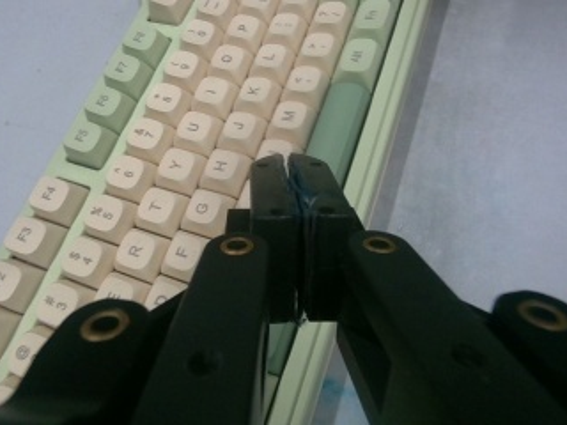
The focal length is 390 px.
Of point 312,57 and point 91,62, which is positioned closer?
point 312,57

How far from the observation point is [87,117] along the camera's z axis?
0.169 metres

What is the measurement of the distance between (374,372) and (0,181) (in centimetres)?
23.3

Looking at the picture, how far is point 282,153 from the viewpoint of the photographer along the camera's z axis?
150 mm

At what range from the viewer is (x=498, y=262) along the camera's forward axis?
149 mm

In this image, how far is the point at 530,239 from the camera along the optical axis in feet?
0.493

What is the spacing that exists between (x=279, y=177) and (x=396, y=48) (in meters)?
0.105

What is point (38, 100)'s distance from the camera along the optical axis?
234 millimetres

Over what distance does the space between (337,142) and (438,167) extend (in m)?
0.050

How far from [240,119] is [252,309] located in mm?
113

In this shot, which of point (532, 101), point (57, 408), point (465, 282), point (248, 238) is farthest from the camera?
point (532, 101)

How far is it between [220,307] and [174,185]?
101 millimetres

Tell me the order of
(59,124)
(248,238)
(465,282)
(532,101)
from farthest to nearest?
(59,124) > (532,101) > (465,282) > (248,238)

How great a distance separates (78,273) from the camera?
14.0 cm

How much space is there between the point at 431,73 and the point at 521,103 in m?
0.041

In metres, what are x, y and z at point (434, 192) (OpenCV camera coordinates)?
(0.063, -0.009, 0.164)

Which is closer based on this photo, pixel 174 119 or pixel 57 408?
pixel 57 408

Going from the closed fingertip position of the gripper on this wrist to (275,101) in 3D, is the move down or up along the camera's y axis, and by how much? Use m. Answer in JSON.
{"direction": "up", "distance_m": 0.043}

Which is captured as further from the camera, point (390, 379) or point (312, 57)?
point (312, 57)

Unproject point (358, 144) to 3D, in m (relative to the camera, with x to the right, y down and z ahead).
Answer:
(0.030, -0.028, 0.157)

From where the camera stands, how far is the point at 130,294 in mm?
138

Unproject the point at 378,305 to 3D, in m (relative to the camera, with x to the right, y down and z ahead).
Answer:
(0.016, 0.016, 0.065)

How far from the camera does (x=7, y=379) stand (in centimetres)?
13.0

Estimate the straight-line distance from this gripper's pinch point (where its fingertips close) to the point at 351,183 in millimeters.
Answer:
49

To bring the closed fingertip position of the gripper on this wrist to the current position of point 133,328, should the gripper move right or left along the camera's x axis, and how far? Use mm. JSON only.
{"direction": "left", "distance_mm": 24}

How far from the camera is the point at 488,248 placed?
152mm

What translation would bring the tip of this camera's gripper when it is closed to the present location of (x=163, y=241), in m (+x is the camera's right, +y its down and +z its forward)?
(-0.046, 0.016, 0.039)
